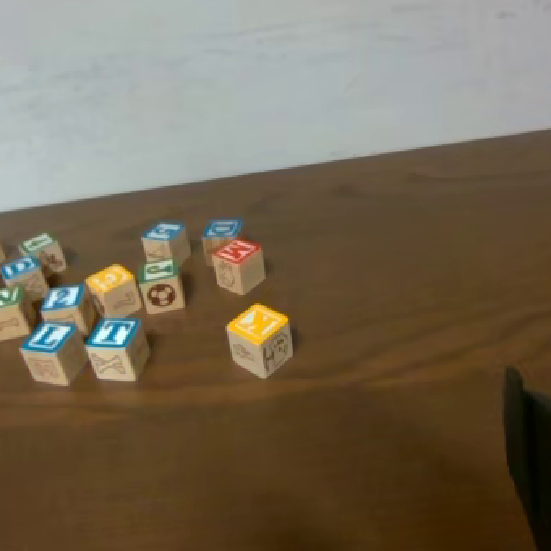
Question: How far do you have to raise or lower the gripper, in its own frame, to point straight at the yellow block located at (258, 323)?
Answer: 104 mm down.

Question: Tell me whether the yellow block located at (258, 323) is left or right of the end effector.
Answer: Right.

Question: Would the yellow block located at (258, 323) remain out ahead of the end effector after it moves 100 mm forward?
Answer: Yes.

